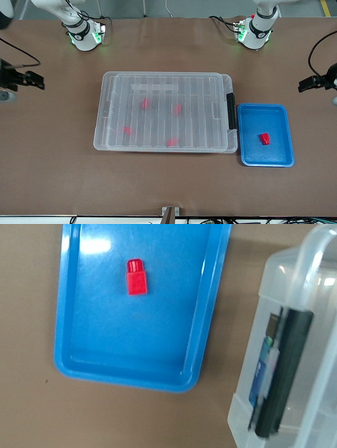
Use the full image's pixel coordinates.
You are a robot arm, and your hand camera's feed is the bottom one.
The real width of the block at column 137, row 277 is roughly 0.032m.
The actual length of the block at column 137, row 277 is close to 0.058m.
